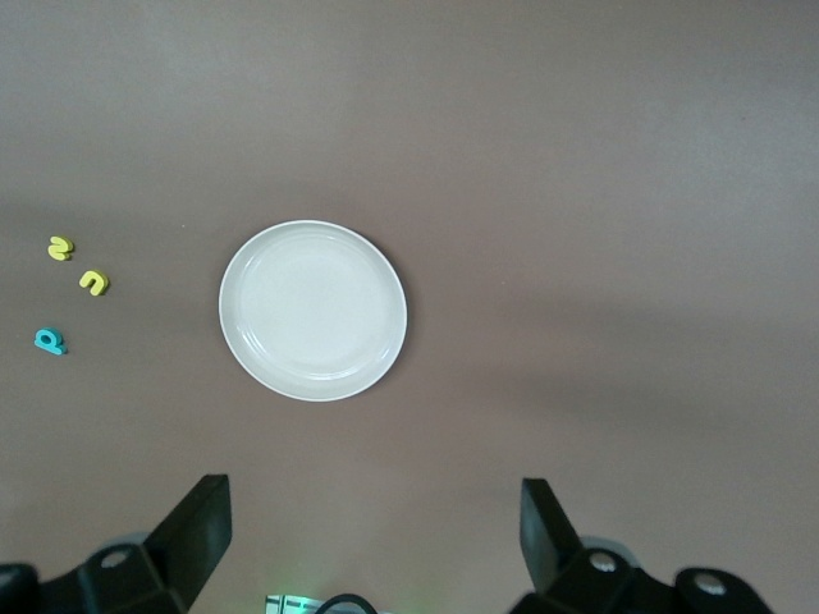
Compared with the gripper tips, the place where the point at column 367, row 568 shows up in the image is lower.
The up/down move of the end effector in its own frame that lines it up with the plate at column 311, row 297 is 2.9cm up.
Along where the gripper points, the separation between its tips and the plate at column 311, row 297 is 37.8cm.
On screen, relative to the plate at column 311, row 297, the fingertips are lower.
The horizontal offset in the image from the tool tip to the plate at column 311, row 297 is 9.5cm left.
